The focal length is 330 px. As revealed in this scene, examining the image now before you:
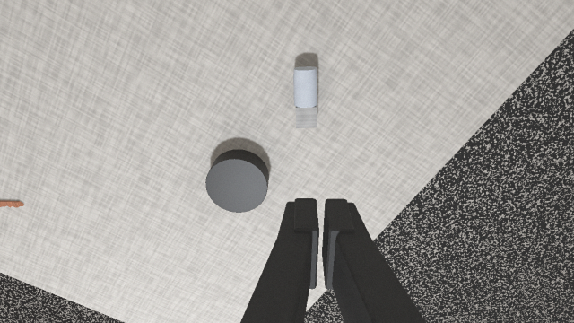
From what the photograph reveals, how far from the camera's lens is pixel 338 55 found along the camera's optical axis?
25.5cm

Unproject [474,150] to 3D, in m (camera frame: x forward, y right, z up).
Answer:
(1.213, 0.694, 0.041)

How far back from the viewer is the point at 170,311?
14.95 inches

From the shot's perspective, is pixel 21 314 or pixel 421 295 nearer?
pixel 421 295

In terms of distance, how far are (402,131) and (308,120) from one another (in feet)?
0.276

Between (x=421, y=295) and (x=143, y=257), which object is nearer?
(x=143, y=257)

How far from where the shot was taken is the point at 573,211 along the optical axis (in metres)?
1.320

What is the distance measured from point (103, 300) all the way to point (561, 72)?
55.22 inches

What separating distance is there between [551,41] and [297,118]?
0.200 metres

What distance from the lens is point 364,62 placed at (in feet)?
0.842

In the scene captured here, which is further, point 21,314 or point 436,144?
point 21,314

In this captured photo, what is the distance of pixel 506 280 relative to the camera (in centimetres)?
148.3

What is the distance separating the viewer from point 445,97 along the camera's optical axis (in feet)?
0.877

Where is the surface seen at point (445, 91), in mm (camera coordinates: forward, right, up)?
(266, 128, 56)

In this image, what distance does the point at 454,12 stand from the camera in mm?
240

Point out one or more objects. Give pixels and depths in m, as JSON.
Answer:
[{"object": "plug", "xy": [305, 96], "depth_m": 0.252}, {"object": "cylinder", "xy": [238, 180], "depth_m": 0.281}]

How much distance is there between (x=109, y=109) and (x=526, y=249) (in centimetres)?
168.5

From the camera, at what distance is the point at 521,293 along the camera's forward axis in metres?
1.516
